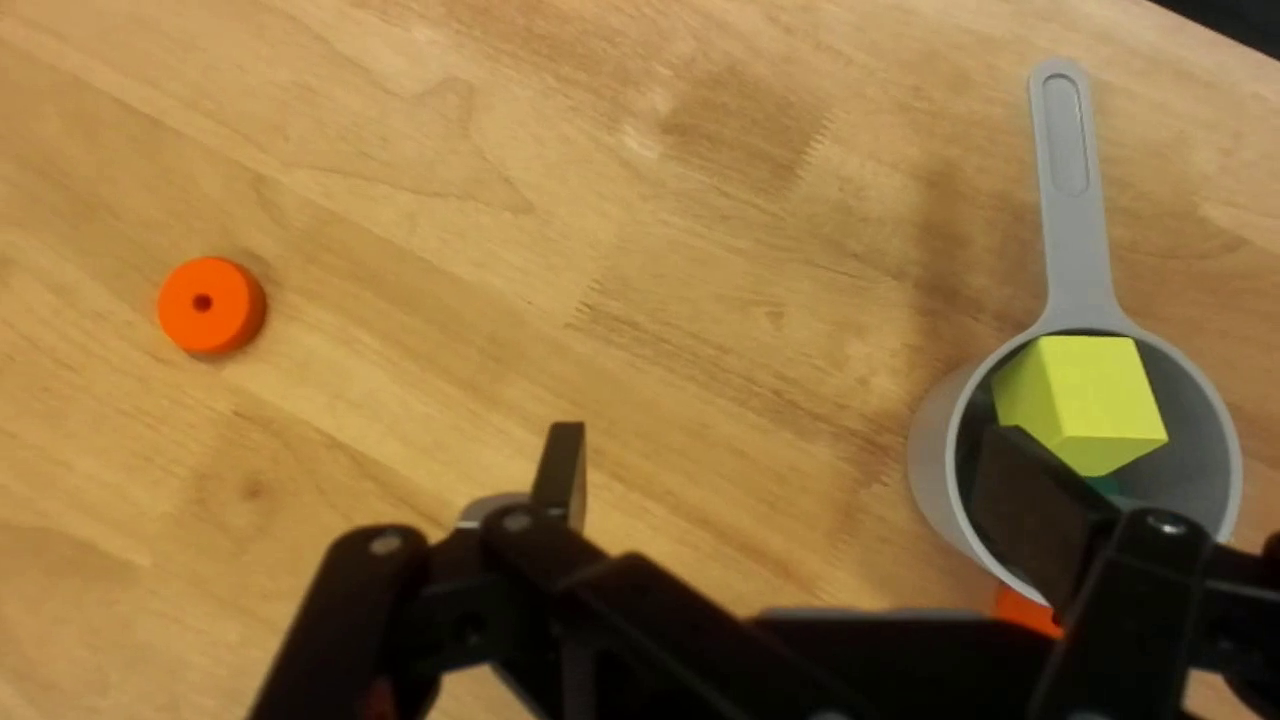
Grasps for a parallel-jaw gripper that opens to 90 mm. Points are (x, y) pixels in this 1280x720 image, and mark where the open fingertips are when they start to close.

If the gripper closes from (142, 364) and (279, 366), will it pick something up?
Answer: No

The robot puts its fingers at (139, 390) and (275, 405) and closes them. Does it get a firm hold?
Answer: No

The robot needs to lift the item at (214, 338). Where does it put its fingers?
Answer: [[192, 378], [243, 234]]

